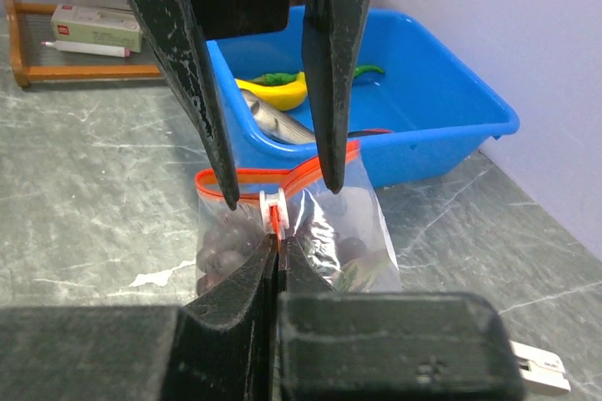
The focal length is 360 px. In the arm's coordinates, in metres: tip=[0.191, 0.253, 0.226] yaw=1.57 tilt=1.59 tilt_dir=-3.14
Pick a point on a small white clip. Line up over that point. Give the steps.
Small white clip: pixel (540, 363)
Where the gripper would land: (222, 384)
Error right in the image ≈ 0.317 m
Error up in the image ≈ 0.032 m
Image right, in the arm's axes = (cos(yaw), sin(yaw)) = (cos(1.57), sin(1.57)) = (0.001, 1.000)
Image up, in the arm's axes = (-sin(yaw), cos(yaw)) = (-1.000, 0.001)
Move = error right × image right + error up × image up = 0.317 × (0.001, 1.000) + 0.032 × (-1.000, 0.001) = (-0.032, 0.317) m
New position = tip + move = (0.191, 0.253) + (-0.032, 0.317) = (0.159, 0.570) m
Length of the move = √((-0.032)² + 0.317²) = 0.319 m
Already lined up (within 0.02 m)? 0.319 ≥ 0.02, so no
